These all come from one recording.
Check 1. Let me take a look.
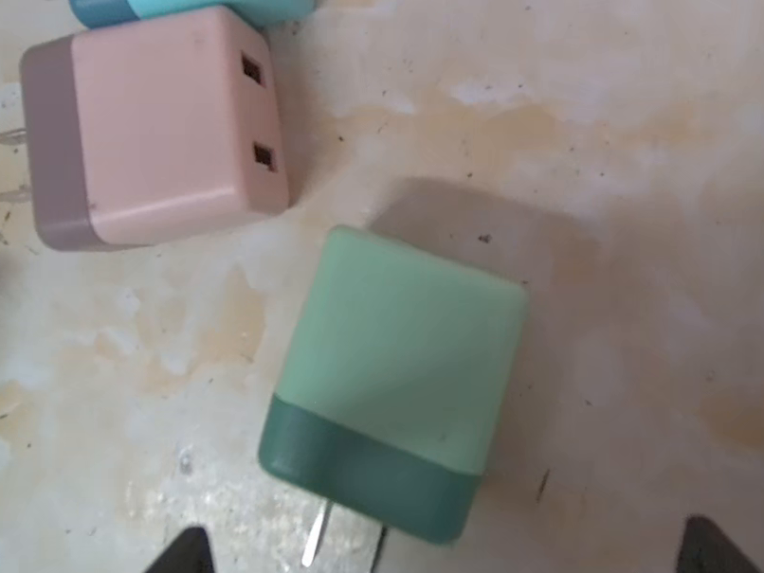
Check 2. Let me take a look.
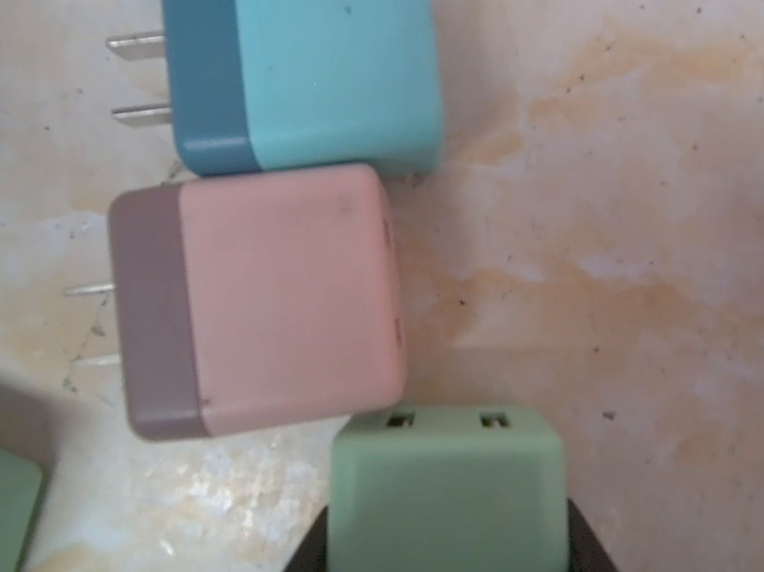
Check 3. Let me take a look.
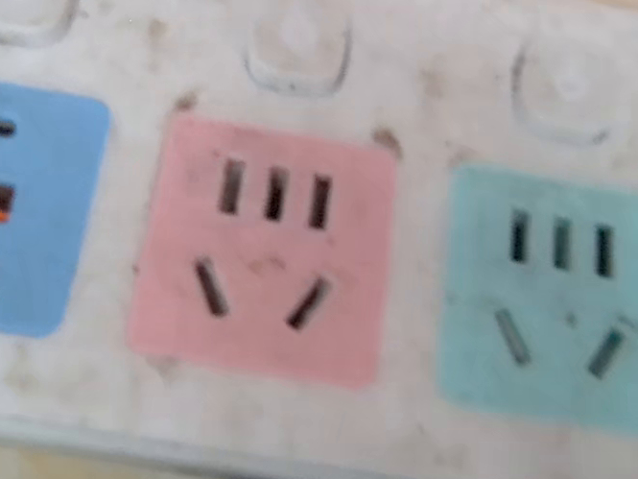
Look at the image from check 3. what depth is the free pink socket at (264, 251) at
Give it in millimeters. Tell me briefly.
The free pink socket at (264, 251) sits 89 millimeters from the camera.
